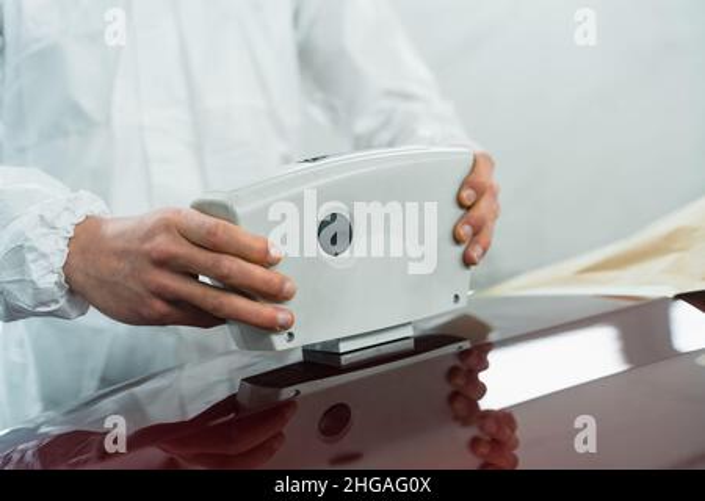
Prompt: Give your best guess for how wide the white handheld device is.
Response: 20.6cm

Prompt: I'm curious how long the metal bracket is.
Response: 9.2cm

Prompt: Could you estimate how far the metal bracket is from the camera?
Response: 115.4cm

